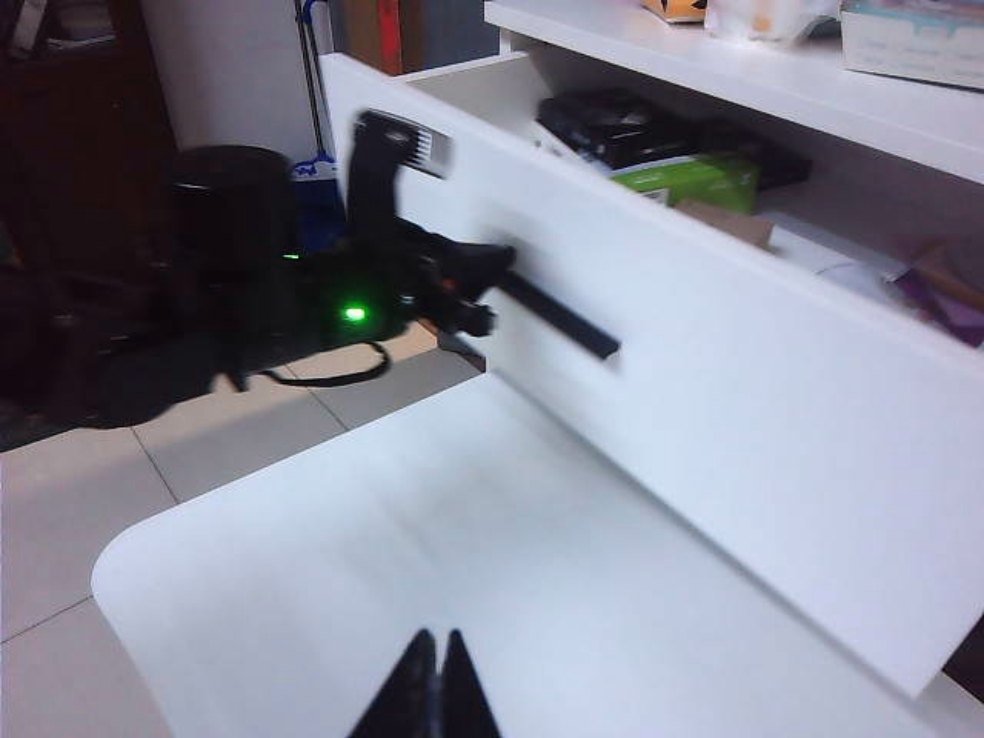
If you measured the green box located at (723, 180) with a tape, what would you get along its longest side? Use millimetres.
127
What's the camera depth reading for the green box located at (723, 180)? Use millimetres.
601
